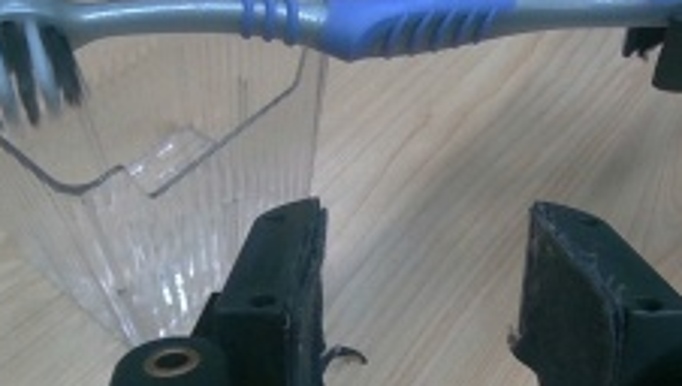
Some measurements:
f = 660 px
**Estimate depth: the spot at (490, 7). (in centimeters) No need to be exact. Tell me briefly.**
It's about 12 cm away.

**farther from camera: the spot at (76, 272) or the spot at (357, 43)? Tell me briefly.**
The spot at (76, 272) sits farther back.

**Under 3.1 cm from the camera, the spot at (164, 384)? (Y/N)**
N.

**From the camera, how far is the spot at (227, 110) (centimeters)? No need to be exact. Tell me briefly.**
29 cm.

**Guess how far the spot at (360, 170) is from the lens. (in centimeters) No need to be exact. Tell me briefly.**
Estimated at 32 cm.

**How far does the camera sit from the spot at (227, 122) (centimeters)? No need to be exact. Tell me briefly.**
Estimated at 30 cm.

